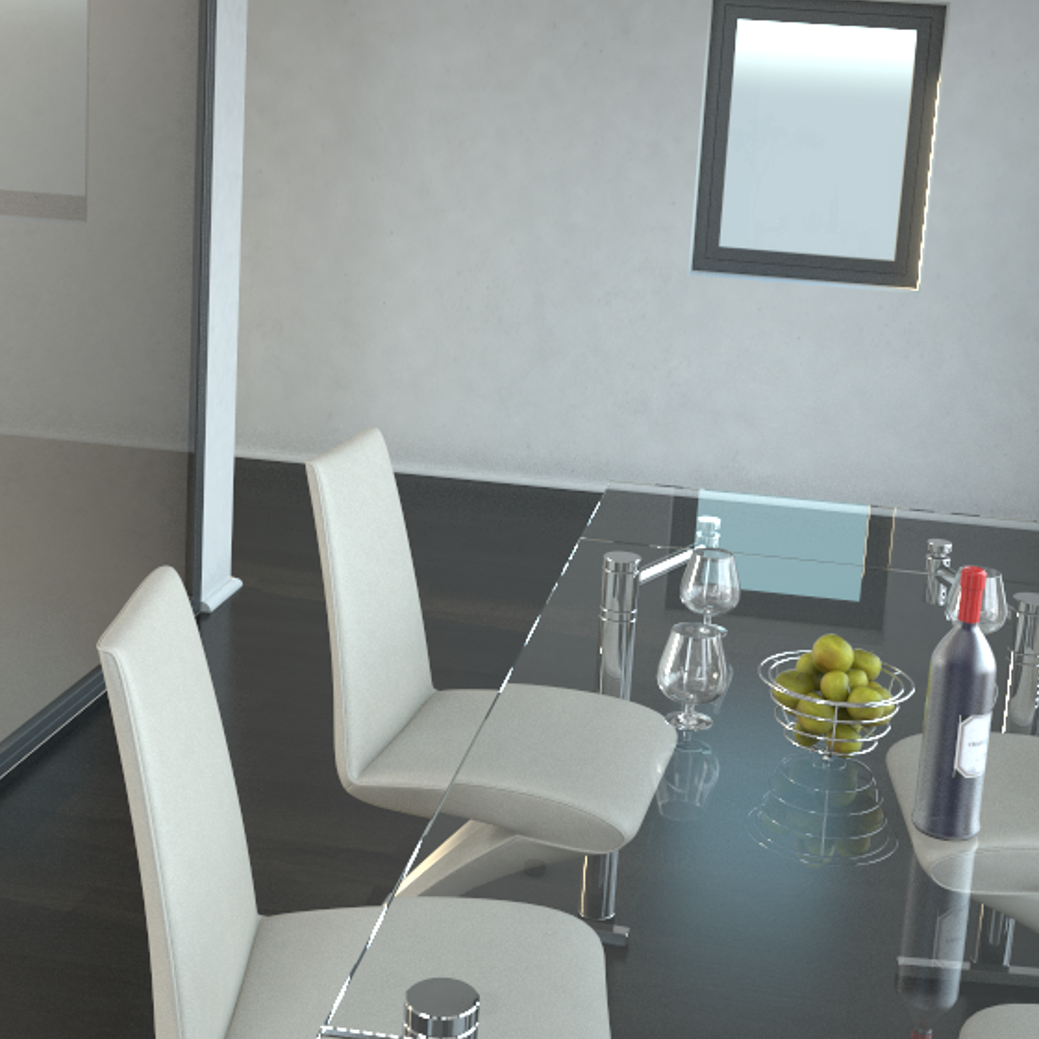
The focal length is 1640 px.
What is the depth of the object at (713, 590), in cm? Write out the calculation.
Opposite edges: (708, 547), (709, 624)
Real size: about 12.4 cm
Size in pixels = sqrt((709 - 708)^2 + (624 - 547)^2) = 77 px
Distance = focal length * real size / size in pixels = 1640 * 12.4 / 77 = 264.1 cm
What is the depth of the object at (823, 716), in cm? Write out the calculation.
Opposite edges: (758, 669), (910, 697)
Real size: about 20.6 cm
Size in pixels = sqrt((910 - 758)^2 + (697 - 669)^2) = 155 px
Distance = focal length * real size / size in pixels = 1640 * 20.6 / 155 = 218.0 cm
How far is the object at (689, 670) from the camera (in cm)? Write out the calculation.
Opposite edges: (693, 622), (693, 731)
Real size: about 15.0 cm
Size in pixels = 731 - 622 = 109 px
Distance = focal length * real size / size in pixels = 1640 * 15.0 / 109 = 225.7 cm
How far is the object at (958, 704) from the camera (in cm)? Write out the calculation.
Opposite edges: (976, 566), (942, 840)
Real size: about 32.9 cm
Size in pixels = sqrt((976 - 942)^2 + (840 - 566)^2) = 276 px
Distance = focal length * real size / size in pixels = 1640 * 32.9 / 276 = 195.5 cm
